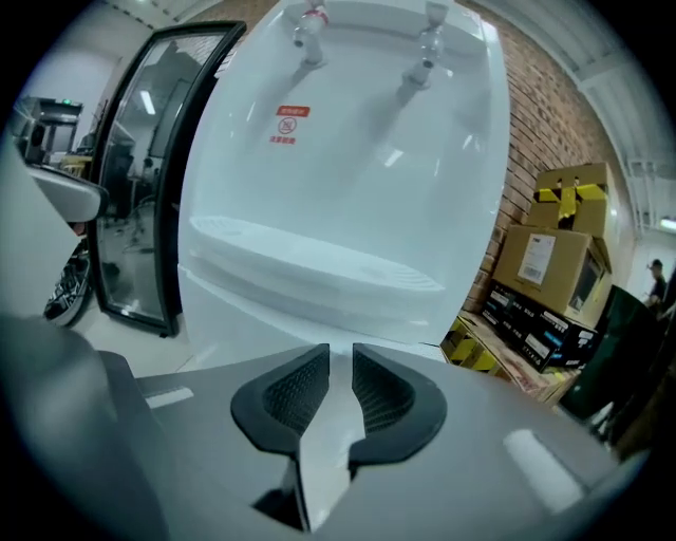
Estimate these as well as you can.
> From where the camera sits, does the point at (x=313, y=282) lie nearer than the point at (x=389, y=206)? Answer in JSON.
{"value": true}
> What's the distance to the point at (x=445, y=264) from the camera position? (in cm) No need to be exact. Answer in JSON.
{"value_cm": 12}
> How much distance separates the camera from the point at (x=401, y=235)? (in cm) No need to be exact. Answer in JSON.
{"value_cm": 13}
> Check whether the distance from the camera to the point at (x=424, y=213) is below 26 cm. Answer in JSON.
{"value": true}
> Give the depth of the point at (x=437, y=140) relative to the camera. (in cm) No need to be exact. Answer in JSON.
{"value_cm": 11}
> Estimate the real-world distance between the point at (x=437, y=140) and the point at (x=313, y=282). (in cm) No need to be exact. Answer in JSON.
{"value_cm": 16}
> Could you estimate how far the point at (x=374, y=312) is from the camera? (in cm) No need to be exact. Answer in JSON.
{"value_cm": 11}
